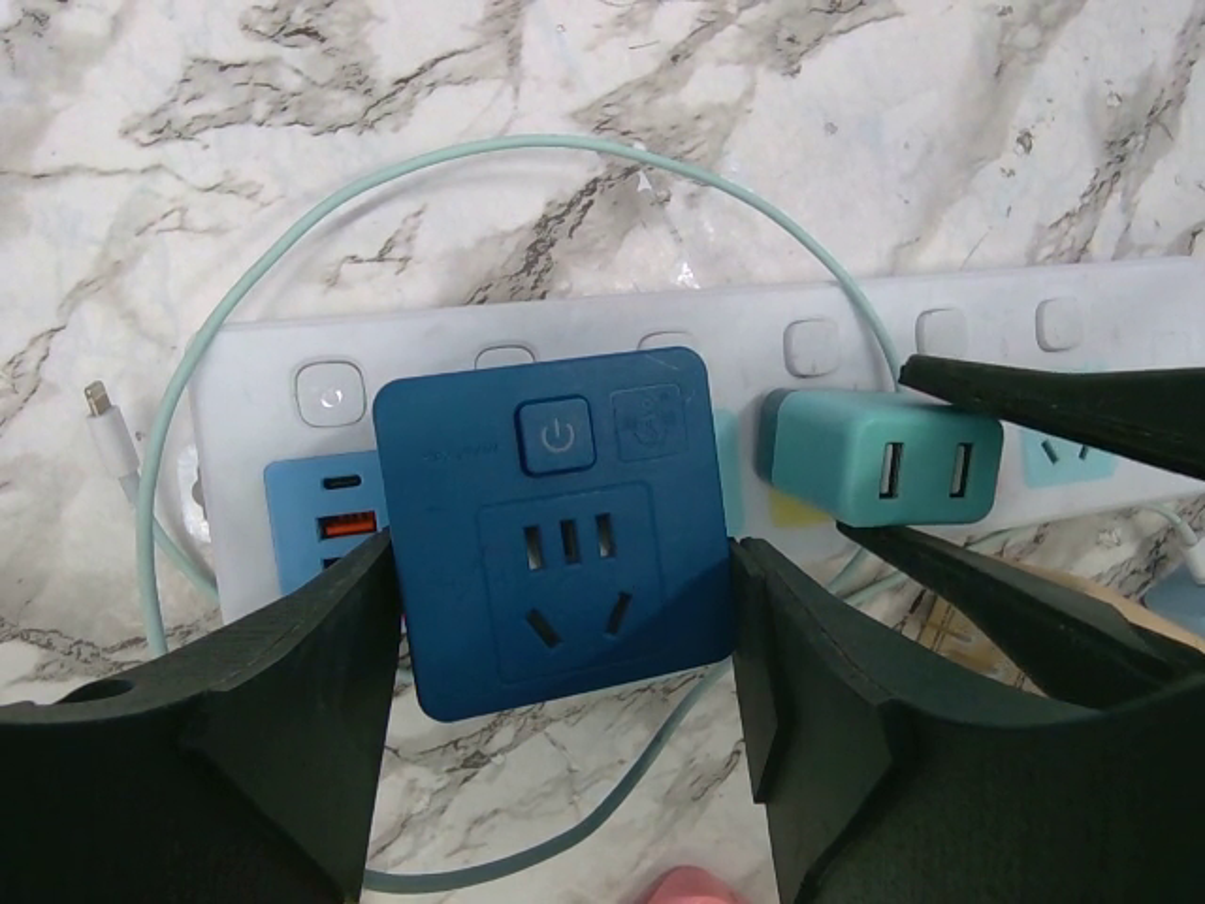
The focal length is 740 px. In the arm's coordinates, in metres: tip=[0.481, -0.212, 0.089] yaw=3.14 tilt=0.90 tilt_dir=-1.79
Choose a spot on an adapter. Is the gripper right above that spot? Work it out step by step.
Adapter: pixel (550, 528)
Spot straight below the gripper: (575, 554)
Gap right in the image ≈ -0.008 m
Gap up in the image ≈ 0.008 m
Image right, in the arm's axes = (cos(yaw), sin(yaw)) = (cos(3.14), sin(3.14)) = (-1.000, 0.002)
Image up, in the arm's axes = (-sin(yaw), cos(yaw)) = (-0.002, -1.000)
Move = gap right × image right + gap up × image up = -0.008 × (-1.000, 0.002) + 0.008 × (-0.002, -1.000) = (0.008, -0.008) m
Goal = tip + move = (0.481, -0.212) + (0.008, -0.008) = (0.489, -0.220) m
Length of the move = √(0.008² + (-0.008)²) = 0.011 m
Lined up (within 0.02 m)? 0.011 < 0.02, so yes
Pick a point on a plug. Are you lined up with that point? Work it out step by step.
Plug: pixel (876, 458)
Spot straight below the gripper: (575, 554)
Gap right in the image ≈ 0.063 m
Gap up in the image ≈ 0.019 m
Image right, in the arm's axes = (cos(yaw), sin(yaw)) = (cos(3.14), sin(3.14)) = (-1.000, 0.002)
Image up, in the arm's axes = (-sin(yaw), cos(yaw)) = (-0.002, -1.000)
Move = gap right × image right + gap up × image up = 0.063 × (-1.000, 0.002) + 0.019 × (-0.002, -1.000) = (-0.063, -0.019) m
Goal = tip + move = (0.481, -0.212) + (-0.063, -0.019) = (0.418, -0.231) m
Length of the move = √((-0.063)² + (-0.019)²) = 0.066 m
Lined up (within 0.02 m)? 0.066 ≥ 0.02, so no
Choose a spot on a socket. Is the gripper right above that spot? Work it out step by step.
Socket: pixel (1149, 302)
Spot straight below the gripper: (575, 554)
Gap right in the image ≈ 0.190 m
Gap up in the image ≈ 0.067 m
Image right, in the arm's axes = (cos(yaw), sin(yaw)) = (cos(3.14), sin(3.14)) = (-1.000, 0.002)
Image up, in the arm's axes = (-sin(yaw), cos(yaw)) = (-0.002, -1.000)
Move = gap right × image right + gap up × image up = 0.190 × (-1.000, 0.002) + 0.067 × (-0.002, -1.000) = (-0.190, -0.067) m
Goal = tip + move = (0.481, -0.212) + (-0.190, -0.067) = (0.291, -0.279) m
Length of the move = √((-0.190)² + (-0.067)²) = 0.201 m
Lined up (within 0.02 m)? 0.201 ≥ 0.02, so no
